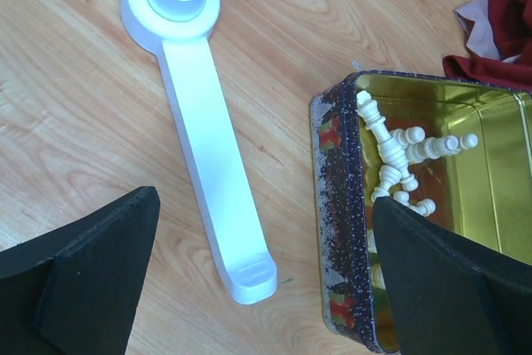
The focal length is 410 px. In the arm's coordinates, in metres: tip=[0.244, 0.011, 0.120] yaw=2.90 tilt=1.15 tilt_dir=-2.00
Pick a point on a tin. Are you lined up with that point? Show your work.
Tin: at (509, 177)
Going straight down, the gripper lands at: (199, 219)
Offset right in the picture ≈ 0.252 m
Offset up in the picture ≈ 0.044 m
Picture right, in the arm's axes = (cos(yaw), sin(yaw)) = (cos(2.90), sin(2.90)) = (-0.971, 0.239)
Picture up, in the arm's axes = (-sin(yaw), cos(yaw)) = (-0.239, -0.971)
Move = offset right × picture right + offset up × picture up = 0.252 × (-0.971, 0.239) + 0.044 × (-0.239, -0.971) = (-0.255, 0.018) m
Target = tip + move = (0.244, 0.011) + (-0.255, 0.018) = (-0.011, 0.029) m
Distance to move = √((-0.255)² + 0.018²) = 0.256 m
Lined up (within 0.02 m)? 0.256 ≥ 0.02, so no
